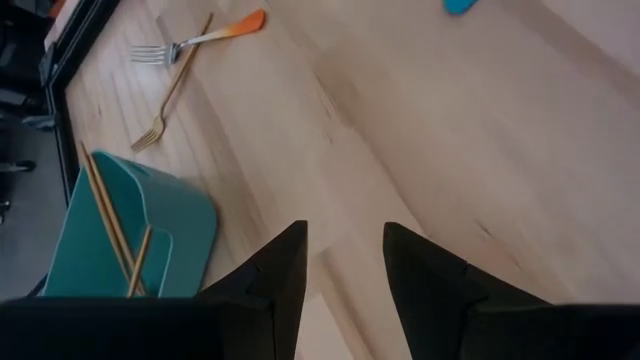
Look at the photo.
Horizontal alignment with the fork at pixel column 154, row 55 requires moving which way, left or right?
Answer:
Left.
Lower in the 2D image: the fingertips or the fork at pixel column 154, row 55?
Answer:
The fingertips.
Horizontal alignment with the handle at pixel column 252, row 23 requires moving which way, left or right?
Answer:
Left.
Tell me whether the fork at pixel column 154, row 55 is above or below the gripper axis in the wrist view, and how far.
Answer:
Up by 2.7 in.
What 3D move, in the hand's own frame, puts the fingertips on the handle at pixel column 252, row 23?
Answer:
Left by 3.2 in, then up by 3.8 in, then forward by 10.5 in.
